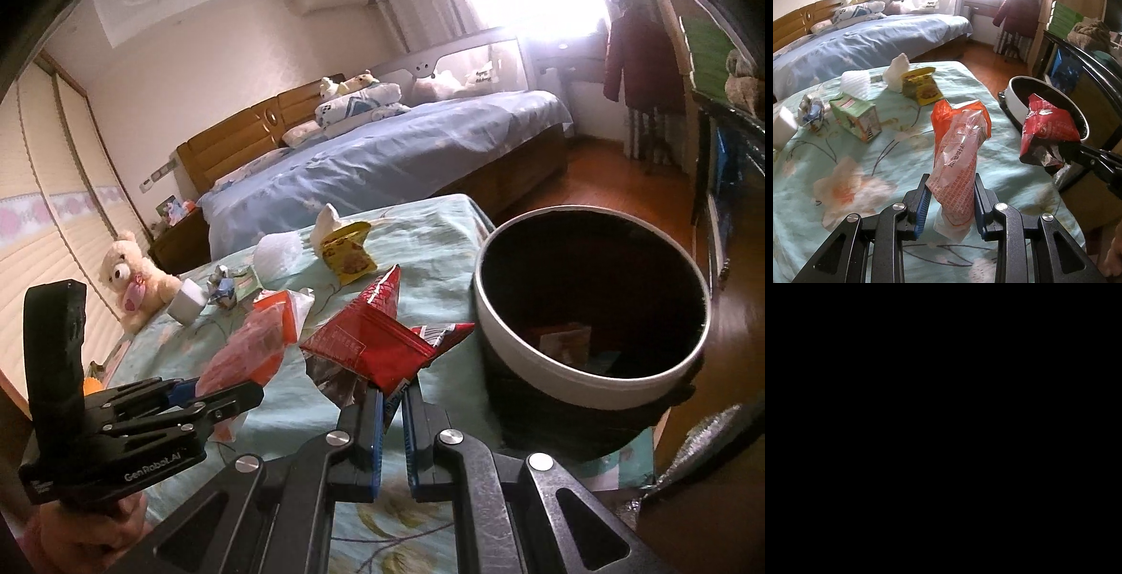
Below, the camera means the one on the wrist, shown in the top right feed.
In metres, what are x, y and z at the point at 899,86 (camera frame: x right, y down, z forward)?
(-0.089, -0.101, 0.265)

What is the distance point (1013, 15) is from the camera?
1.334m

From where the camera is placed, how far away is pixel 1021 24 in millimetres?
1395

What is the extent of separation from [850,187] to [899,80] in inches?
7.75

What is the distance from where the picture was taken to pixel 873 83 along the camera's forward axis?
30.1 cm

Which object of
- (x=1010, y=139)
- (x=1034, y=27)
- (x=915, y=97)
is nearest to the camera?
(x=1010, y=139)

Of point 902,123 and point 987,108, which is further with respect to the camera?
point 987,108

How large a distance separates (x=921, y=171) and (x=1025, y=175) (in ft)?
0.432

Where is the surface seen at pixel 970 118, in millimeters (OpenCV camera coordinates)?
(18, -18, 122)

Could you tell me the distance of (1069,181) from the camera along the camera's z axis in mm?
365

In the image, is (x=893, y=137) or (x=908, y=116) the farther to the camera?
(x=908, y=116)

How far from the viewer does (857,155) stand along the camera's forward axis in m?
0.185

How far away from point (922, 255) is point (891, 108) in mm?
221

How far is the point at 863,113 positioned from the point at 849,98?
0.054 meters

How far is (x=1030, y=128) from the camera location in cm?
12.6

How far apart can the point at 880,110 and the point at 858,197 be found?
6.04 inches

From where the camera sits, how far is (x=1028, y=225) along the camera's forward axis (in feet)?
0.215

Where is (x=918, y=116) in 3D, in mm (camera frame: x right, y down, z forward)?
(-45, -39, 240)

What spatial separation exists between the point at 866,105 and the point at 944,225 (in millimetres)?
168

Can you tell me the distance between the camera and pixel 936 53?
1.061 metres

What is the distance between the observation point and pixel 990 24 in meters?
1.915

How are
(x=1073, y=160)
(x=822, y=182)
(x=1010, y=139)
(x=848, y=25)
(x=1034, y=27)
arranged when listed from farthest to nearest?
(x=1034, y=27), (x=848, y=25), (x=1010, y=139), (x=822, y=182), (x=1073, y=160)

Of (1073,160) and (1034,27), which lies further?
(1034,27)
